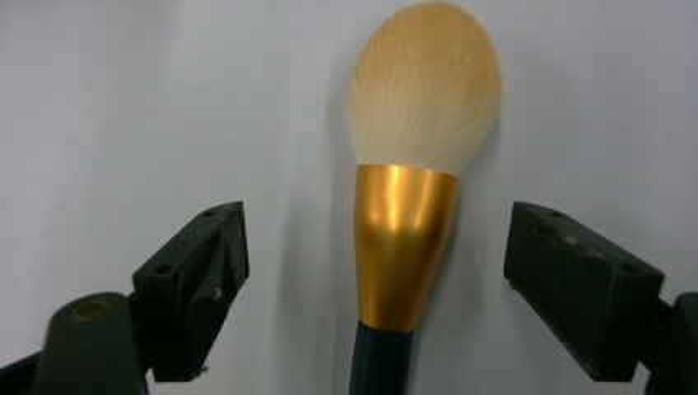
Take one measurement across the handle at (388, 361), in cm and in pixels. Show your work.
Actual size ≈ 1.6 cm
Edge pixels: (354, 357), (408, 364)
Apparent size = sqrt((408 - 354)^2 + (364 - 357)^2) = 54 px
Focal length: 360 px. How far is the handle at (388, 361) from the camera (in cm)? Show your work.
Distance from the camera = focal length * actual size / apparent size = 360 * 1.6 / 54 = 10.7 cm
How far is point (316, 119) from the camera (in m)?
0.131
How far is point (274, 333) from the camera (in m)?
0.126
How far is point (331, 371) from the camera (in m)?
0.122
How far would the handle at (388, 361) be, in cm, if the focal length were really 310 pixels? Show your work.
Distance from the camera = focal length * actual size / apparent size = 310 * 1.6 / 54 = 9.2 cm
